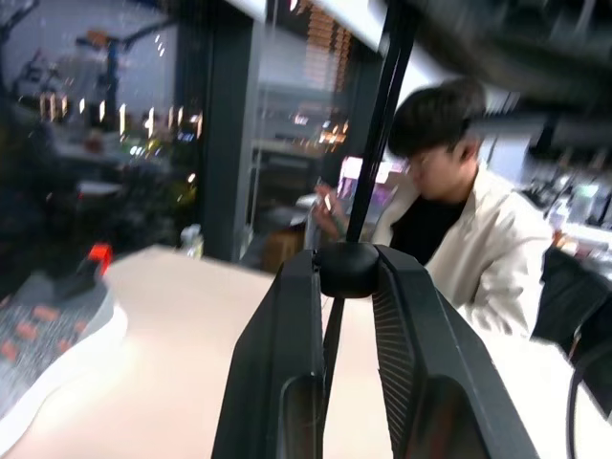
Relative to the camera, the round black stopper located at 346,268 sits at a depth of 10 cm.
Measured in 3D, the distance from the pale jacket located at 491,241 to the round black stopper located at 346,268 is 75 cm.
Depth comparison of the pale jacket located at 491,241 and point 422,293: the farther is the pale jacket located at 491,241.
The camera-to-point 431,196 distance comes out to 82 cm.
